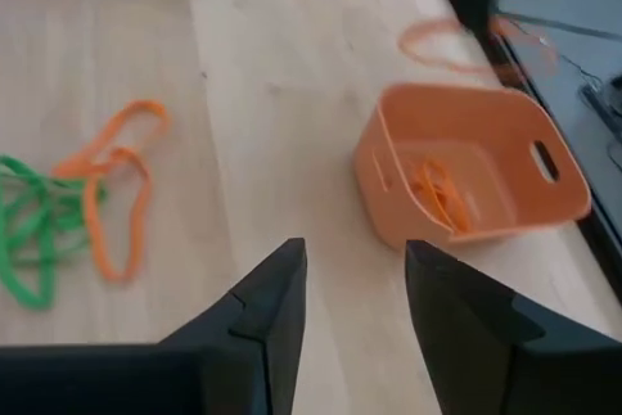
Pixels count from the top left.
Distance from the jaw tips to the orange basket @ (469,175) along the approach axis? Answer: 217 millimeters
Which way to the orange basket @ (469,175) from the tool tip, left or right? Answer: right
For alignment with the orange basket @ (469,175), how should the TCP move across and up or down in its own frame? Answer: 112 millimeters to the right, 53 millimeters down
